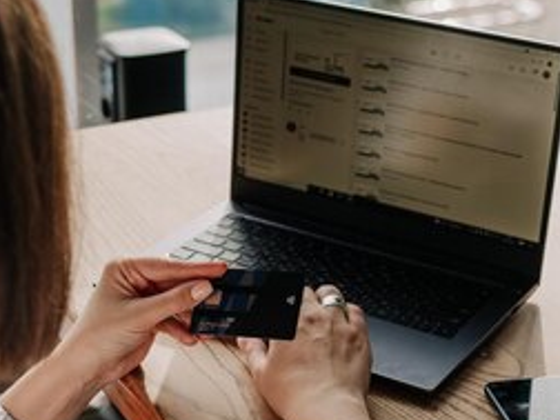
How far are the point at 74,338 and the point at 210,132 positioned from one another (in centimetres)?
61

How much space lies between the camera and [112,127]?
1.72 metres

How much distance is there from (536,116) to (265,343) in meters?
0.32

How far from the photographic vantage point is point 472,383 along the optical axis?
1.13m

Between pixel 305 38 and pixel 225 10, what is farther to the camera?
pixel 225 10

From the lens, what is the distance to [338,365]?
3.51 feet

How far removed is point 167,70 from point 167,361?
0.86m

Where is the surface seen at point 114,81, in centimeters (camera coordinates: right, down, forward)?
(-25, -19, 198)

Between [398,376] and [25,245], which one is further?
[398,376]

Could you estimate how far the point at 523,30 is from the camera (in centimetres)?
314

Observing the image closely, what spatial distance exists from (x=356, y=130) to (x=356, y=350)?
30 centimetres

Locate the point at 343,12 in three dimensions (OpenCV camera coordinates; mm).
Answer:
(61, -189, 1286)

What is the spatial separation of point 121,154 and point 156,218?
8.0 inches

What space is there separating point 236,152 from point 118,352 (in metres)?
0.34

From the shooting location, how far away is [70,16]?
92.8 inches

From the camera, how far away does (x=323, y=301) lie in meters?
1.14

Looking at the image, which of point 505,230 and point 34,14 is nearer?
point 34,14

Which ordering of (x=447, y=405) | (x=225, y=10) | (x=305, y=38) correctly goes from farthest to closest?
(x=225, y=10)
(x=305, y=38)
(x=447, y=405)

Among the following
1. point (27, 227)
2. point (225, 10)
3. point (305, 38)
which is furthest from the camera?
point (225, 10)

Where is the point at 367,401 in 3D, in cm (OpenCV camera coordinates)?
(7, 16, 110)

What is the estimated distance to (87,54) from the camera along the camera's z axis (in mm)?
2407

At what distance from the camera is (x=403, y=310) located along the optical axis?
122 cm

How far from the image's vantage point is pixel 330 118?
133 cm
